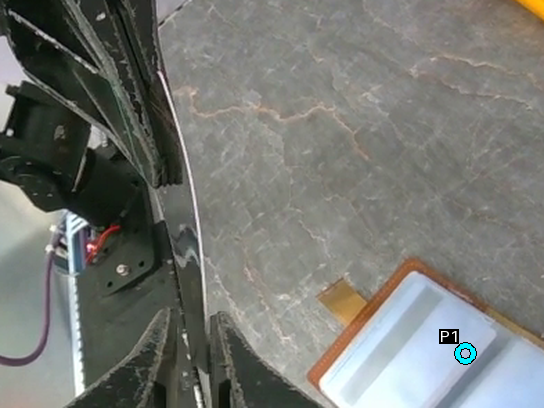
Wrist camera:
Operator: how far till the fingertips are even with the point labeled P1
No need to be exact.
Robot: 6 centimeters
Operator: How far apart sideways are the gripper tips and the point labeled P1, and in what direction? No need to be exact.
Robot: 15 centimeters right
